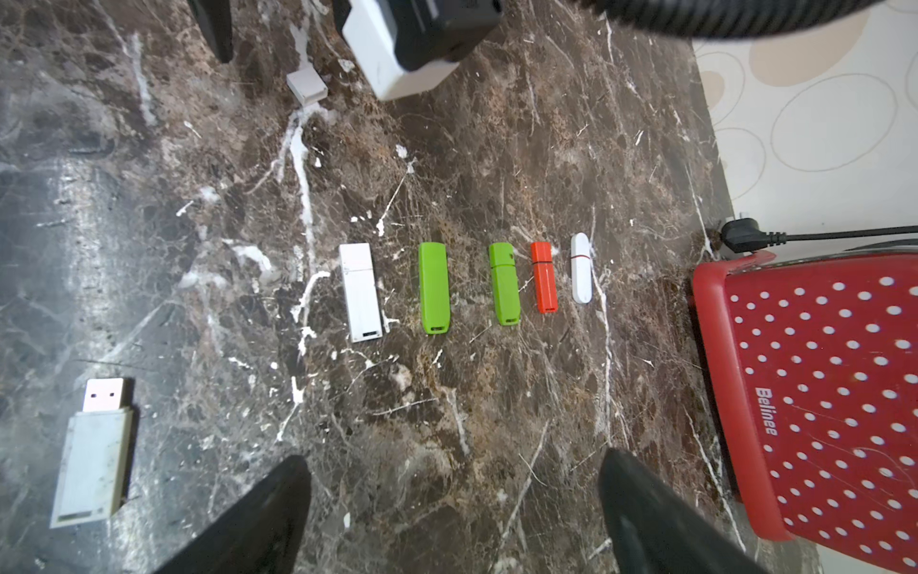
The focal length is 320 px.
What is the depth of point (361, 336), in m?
0.191
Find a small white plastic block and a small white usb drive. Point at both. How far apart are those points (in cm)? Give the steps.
Small white plastic block: at (307, 86), depth ~ 20.4 cm
Small white usb drive: at (365, 321), depth ~ 19.4 cm
Gap in the image plane ~ 14.3 cm
Depth gap = 20.4 - 19.4 = 1.0 cm
Total distance = sqrt(gap in the image plane**2 + depth gap**2) = sqrt(14.3**2 + 1.0**2) = 14.3 cm
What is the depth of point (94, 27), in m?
0.162
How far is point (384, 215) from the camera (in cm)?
21.8
